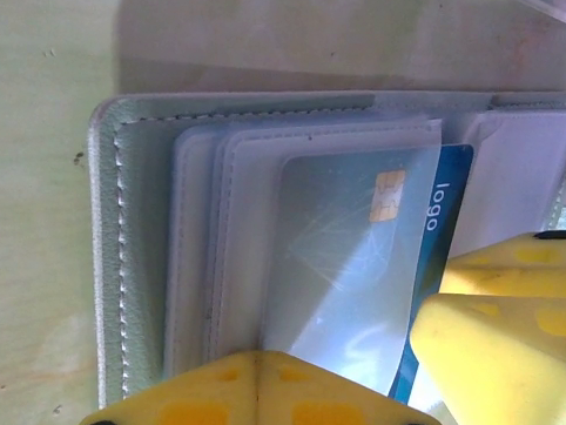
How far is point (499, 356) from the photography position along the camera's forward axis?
93 millimetres

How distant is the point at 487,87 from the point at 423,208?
0.045 m

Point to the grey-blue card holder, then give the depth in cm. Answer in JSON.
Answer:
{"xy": [129, 250], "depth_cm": 7.3}

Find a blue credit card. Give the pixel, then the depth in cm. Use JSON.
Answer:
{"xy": [450, 197], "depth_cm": 11.1}

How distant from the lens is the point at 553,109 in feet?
0.474

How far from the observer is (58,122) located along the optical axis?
64 millimetres

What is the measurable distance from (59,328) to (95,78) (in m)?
0.042

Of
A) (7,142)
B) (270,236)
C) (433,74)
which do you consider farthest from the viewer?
(433,74)

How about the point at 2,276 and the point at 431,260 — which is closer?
the point at 2,276

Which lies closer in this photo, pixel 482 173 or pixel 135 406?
pixel 135 406

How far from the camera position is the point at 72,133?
66 millimetres

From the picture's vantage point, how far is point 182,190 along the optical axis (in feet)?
0.231

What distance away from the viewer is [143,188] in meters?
0.070

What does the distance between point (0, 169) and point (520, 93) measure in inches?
5.23

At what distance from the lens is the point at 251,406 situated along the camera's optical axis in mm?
69

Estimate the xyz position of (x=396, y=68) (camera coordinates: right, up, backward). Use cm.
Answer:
(2.5, 3.2, -10.2)

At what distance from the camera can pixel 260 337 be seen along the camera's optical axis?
3.59 inches

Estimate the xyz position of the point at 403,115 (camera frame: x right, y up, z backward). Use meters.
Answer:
(0.026, 0.021, -0.100)
